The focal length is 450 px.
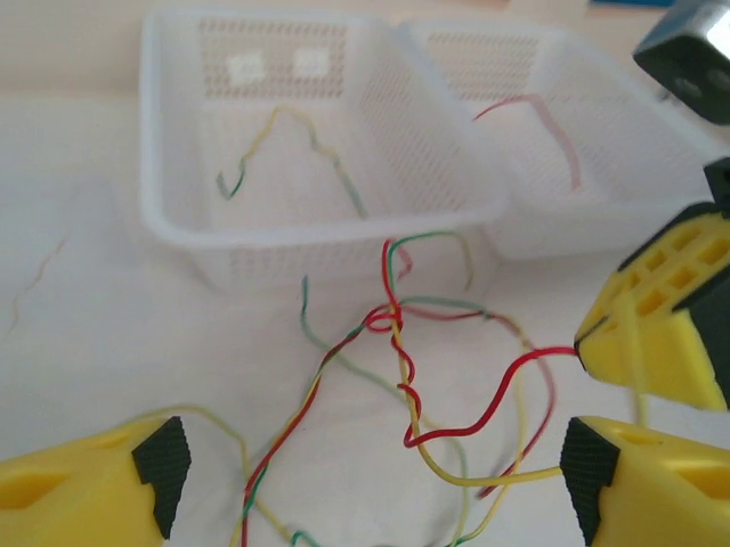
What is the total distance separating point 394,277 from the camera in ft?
1.33

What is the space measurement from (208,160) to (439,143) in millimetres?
234

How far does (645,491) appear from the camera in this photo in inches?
2.63

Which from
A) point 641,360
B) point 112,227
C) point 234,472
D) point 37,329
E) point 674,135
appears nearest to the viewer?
point 641,360

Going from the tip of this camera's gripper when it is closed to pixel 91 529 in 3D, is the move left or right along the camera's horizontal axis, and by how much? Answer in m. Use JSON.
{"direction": "left", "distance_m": 0.042}

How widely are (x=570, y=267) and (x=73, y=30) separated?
575 millimetres

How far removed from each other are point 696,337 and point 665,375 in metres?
0.02

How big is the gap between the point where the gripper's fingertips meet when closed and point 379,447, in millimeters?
232

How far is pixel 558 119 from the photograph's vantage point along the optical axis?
607 mm

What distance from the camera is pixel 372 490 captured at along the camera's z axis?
29.0 centimetres

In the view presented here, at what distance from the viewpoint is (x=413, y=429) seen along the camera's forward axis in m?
0.31

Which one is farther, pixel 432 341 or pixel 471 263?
pixel 471 263

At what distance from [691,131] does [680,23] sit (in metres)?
0.43

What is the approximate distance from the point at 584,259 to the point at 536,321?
0.378 feet

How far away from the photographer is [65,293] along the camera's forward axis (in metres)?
0.34

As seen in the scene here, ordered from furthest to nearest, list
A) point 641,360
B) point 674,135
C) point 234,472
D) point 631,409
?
point 674,135
point 631,409
point 234,472
point 641,360

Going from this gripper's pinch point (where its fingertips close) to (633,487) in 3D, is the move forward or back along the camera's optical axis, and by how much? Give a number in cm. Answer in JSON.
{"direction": "back", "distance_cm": 2.4}

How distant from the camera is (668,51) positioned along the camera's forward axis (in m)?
0.14

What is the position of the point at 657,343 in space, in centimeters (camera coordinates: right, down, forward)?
(8.9, 2.2, 13.6)

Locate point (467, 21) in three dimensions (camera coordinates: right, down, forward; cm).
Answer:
(12.8, -31.8, 56.2)

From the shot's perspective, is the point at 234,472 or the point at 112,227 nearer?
the point at 234,472

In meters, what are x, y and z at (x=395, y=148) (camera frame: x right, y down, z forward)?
(0.032, -0.134, 0.485)

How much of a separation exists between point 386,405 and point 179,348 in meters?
0.16

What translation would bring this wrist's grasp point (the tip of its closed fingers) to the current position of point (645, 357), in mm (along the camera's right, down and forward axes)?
(87, -8, 47)

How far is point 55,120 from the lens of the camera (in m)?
0.47

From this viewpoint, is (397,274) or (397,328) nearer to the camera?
(397,328)

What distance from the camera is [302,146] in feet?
1.65
